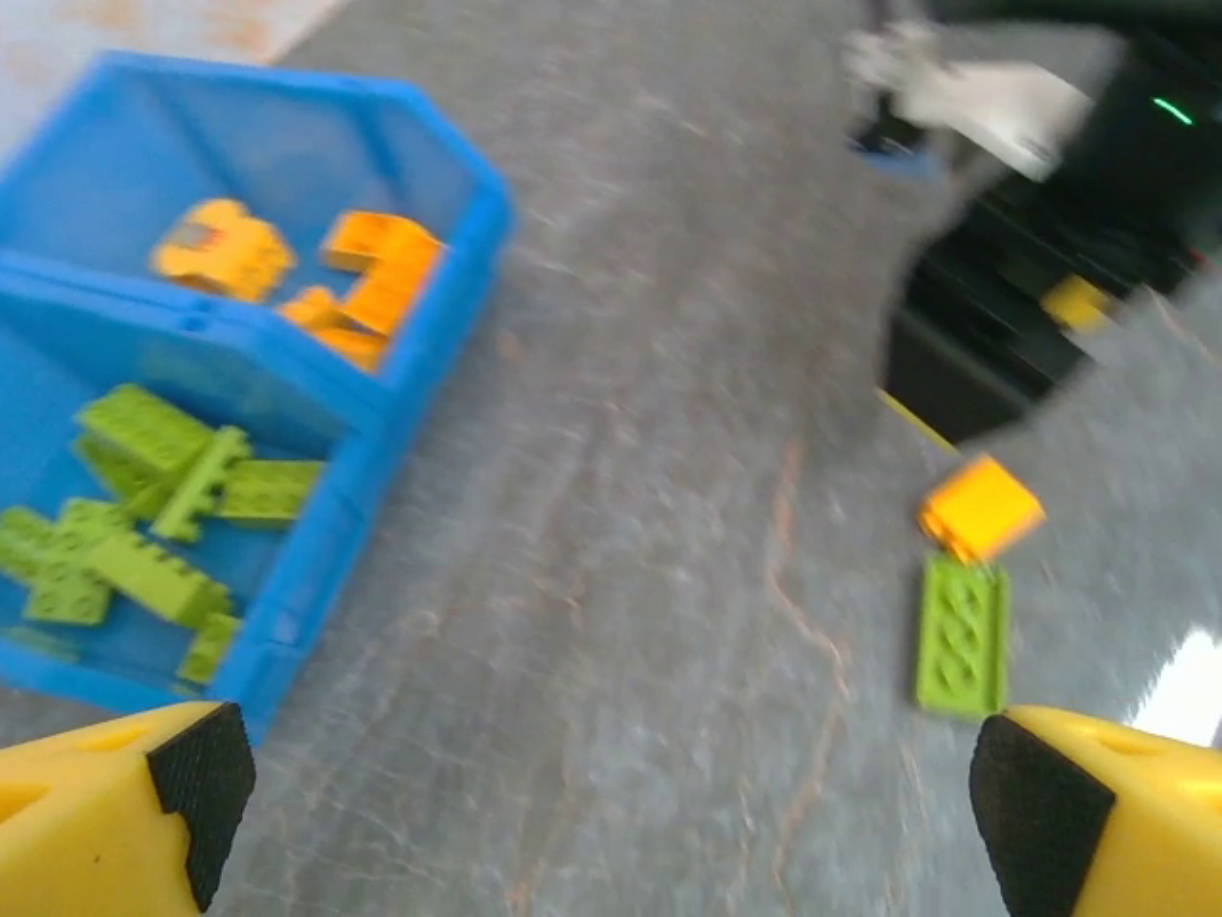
The true width of the lime green lego at (965, 602) is 0.034 m.
End to end, the lime green lego at (965, 602) spans about 0.064 m.
Of the lime green lego at (965, 602) and the green brick at (193, 501), the camera is closer to the lime green lego.
